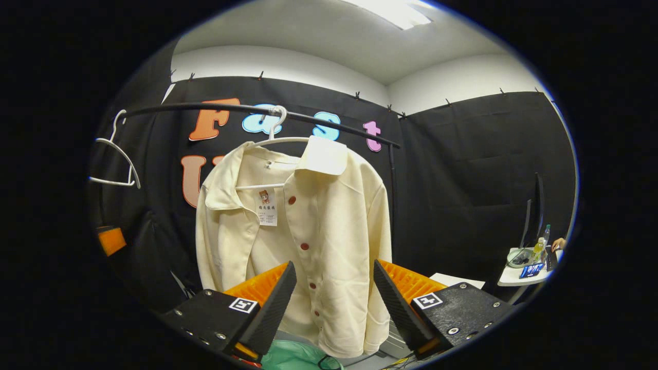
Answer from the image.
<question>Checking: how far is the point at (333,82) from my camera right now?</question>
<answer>192.9 cm</answer>
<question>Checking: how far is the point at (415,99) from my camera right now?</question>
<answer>189.7 cm</answer>
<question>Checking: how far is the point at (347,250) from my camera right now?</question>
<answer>25.0 cm</answer>
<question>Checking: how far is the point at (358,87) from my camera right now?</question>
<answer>215.3 cm</answer>
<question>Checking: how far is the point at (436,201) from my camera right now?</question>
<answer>117.7 cm</answer>
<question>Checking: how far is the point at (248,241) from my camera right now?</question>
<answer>30.5 cm</answer>
